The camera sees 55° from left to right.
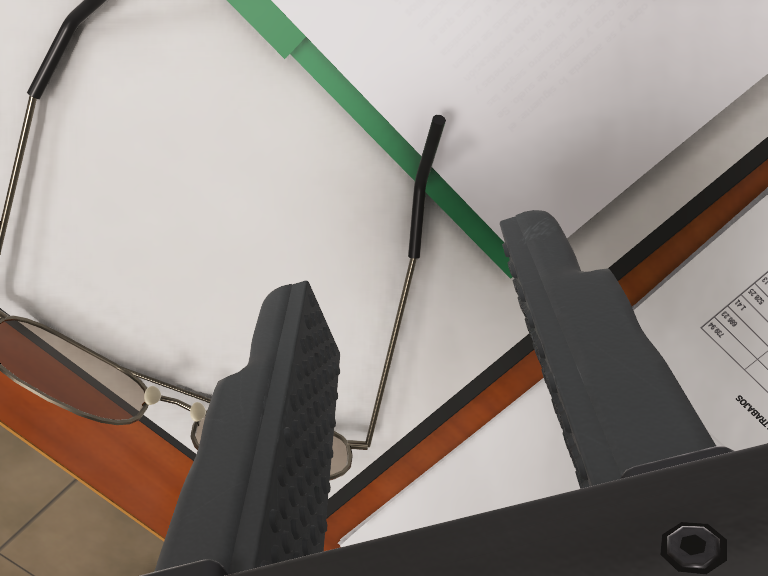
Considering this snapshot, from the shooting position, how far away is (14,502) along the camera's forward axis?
4.001ft

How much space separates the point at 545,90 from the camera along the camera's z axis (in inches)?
8.79

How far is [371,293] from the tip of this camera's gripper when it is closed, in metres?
0.106

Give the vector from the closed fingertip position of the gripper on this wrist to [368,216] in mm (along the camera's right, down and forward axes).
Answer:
(-12, -25, 94)

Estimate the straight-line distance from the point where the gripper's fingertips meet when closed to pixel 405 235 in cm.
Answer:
9.9

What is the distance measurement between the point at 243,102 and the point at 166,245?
0.056 meters

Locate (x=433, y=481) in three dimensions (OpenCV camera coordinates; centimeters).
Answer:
(2.0, 7.8, 29.4)

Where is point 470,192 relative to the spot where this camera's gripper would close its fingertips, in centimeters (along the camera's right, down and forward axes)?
(2.1, -3.1, 8.4)

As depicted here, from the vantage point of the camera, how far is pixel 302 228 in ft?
0.813

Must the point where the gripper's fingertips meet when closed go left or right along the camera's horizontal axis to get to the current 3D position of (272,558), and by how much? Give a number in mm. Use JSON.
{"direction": "left", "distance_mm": 21}

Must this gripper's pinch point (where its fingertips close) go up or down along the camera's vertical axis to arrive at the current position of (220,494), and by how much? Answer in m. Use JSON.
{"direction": "down", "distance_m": 0.028}

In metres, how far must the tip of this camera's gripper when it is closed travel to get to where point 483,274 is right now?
0.107

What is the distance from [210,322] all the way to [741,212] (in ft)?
0.620

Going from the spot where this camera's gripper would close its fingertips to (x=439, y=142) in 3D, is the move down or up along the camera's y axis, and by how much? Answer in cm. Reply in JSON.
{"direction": "up", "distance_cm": 4.6}

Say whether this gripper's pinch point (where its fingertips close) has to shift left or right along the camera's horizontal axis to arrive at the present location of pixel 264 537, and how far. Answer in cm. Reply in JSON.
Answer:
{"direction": "left", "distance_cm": 2.2}

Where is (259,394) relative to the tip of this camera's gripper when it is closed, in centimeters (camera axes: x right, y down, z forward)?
(-2.7, 1.7, -3.5)

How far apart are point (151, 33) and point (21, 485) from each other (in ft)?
3.897

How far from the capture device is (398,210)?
246 millimetres

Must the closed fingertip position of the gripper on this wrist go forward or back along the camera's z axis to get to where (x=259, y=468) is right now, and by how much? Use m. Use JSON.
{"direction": "back", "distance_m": 0.050}

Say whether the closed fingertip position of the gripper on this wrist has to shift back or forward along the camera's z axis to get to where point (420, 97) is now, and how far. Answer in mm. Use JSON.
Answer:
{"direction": "forward", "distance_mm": 71}
